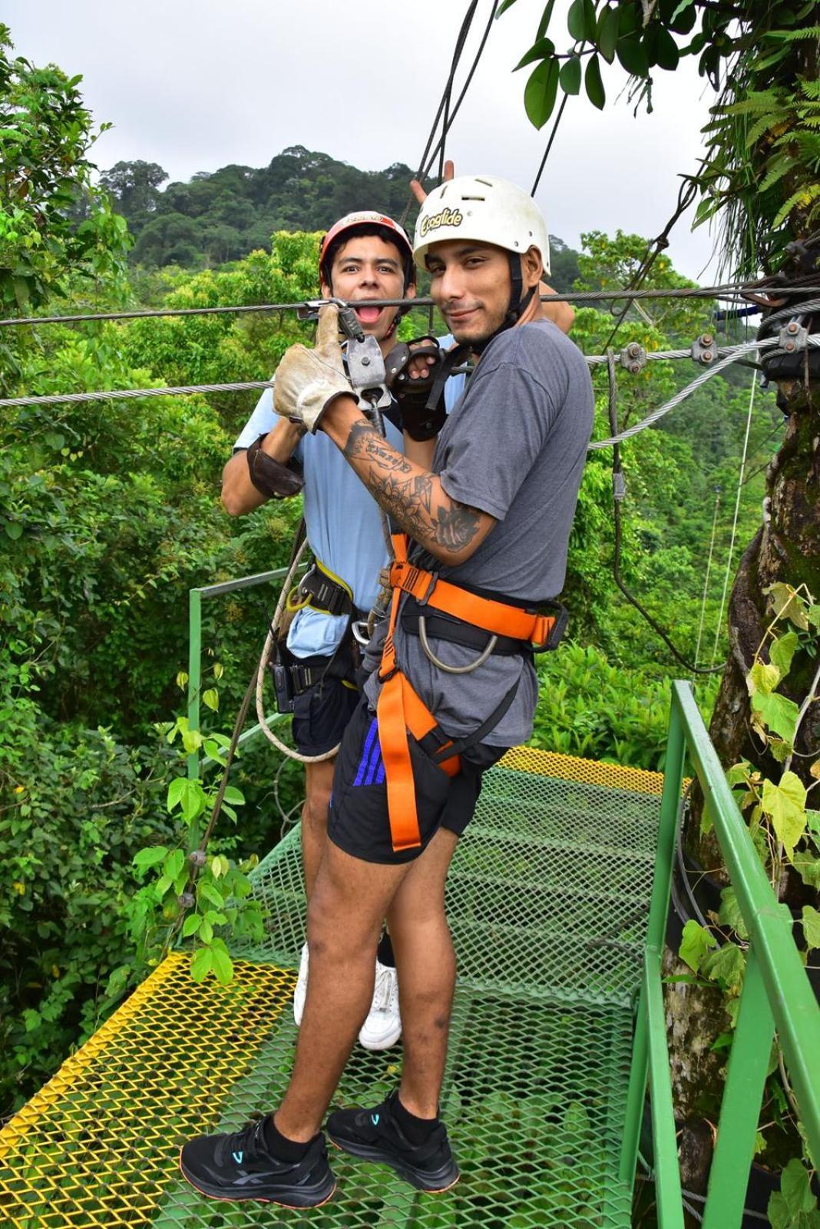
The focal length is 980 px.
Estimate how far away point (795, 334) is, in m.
2.11
